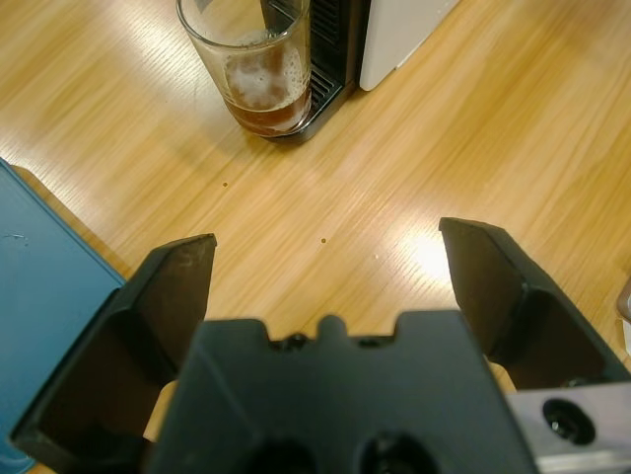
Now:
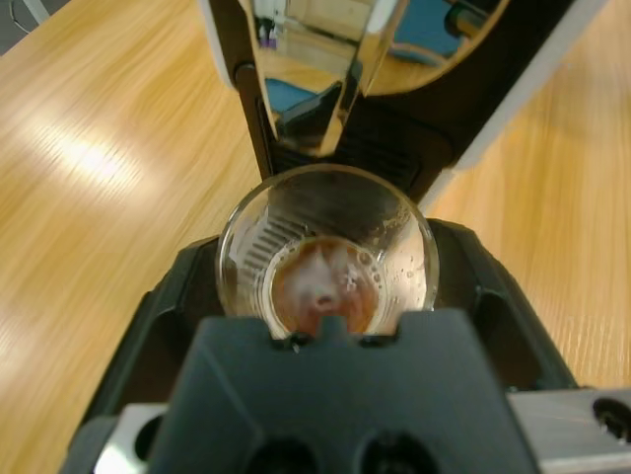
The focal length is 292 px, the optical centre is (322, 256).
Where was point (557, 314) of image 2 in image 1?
[475, 180]
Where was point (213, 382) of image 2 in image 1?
on the gripper
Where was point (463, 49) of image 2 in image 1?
out of view
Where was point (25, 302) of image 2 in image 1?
[93, 76]
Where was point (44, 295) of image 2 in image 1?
[106, 74]
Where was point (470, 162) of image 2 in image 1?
out of view
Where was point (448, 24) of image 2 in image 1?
out of view
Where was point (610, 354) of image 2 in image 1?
[508, 221]
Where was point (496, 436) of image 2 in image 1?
on the gripper
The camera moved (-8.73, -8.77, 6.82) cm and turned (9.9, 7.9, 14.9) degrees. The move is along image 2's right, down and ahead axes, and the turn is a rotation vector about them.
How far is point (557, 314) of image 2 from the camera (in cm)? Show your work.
Match in image 1: (475, 180)
Lens distortion: small
Without the rotation = (475, 180) rotated by (-9.9, -7.9, -14.9) degrees = (407, 206)
Disparity in x = 407 - 557 = -150 px
Pixels from centre = 407 - 322 = 85 px
Depth = (focal length * move right - pixels from centre * move ahead) / disparity = (292 * (-8.73) - 85 * 6.82) / (-150) = (-2549.16 - 579.7) / (-150) = -3128.86 / (-150) = 20.9 cm
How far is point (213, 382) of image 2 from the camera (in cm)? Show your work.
Match in image 1: it moves with the camera, so can't triangulate
Depth ≈ 4.8 cm
